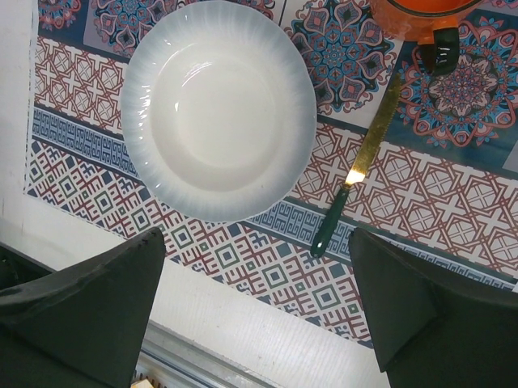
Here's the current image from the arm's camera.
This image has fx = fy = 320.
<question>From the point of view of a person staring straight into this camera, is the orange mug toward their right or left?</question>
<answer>left</answer>
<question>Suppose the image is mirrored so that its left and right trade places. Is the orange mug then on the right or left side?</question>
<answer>left</answer>
